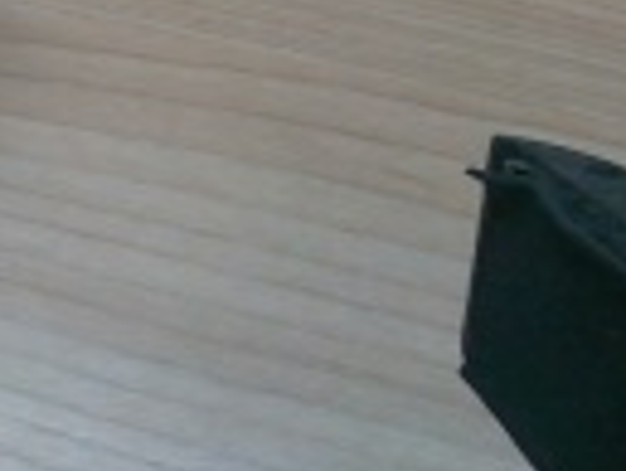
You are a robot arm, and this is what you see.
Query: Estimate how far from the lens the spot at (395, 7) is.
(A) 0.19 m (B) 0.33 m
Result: (A)
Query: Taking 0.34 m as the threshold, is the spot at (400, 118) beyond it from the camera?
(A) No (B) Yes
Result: (A)
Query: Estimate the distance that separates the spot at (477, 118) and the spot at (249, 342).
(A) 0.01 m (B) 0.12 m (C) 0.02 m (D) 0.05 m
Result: (D)
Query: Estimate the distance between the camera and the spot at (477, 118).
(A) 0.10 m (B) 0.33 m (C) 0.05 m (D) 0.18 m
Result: (D)
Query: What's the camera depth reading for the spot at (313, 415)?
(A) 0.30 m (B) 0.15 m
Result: (B)
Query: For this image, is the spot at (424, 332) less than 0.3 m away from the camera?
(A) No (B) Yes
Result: (B)
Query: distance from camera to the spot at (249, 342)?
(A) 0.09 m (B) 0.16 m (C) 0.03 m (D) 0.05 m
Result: (B)
